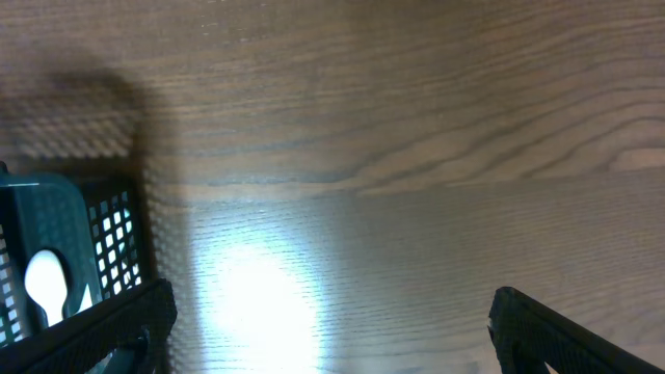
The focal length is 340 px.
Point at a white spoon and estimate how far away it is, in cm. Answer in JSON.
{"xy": [45, 275], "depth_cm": 28.9}
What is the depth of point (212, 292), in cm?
30.9
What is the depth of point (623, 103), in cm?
28.1
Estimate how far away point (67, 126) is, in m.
0.28
